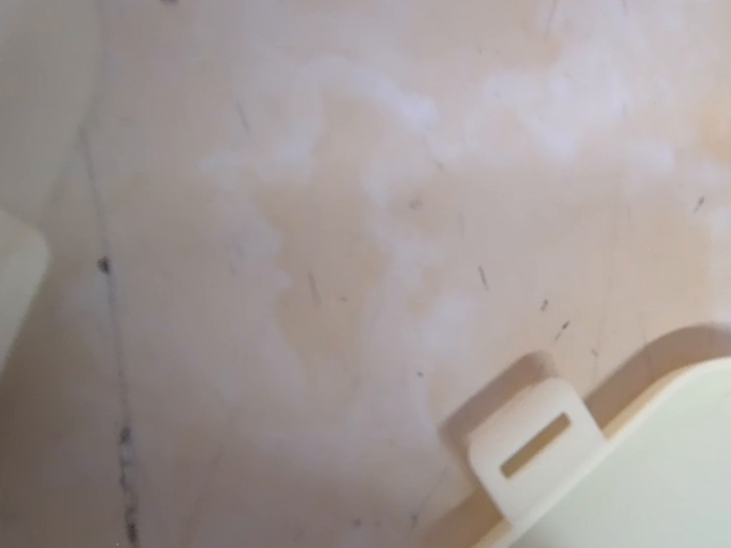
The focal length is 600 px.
Depth to pixel (631, 123), please. (Unit: m) A rough figure will do. Just the number.
Answer: 0.10
Report the depth value at pixel (104, 432). (Unit: m) A rough figure will do. Just the number.
Answer: 0.09
Does pixel (215, 532) lie beyond 0.07 metres of the camera? Yes or no?
Answer: yes
Say the depth of pixel (266, 353). (Unit: m) A rough figure will do. Just the number.
Answer: 0.09
From pixel (355, 225), how far is pixel (26, 515)? (Unit: m) A rough figure will do. Just the number.
Answer: 0.05
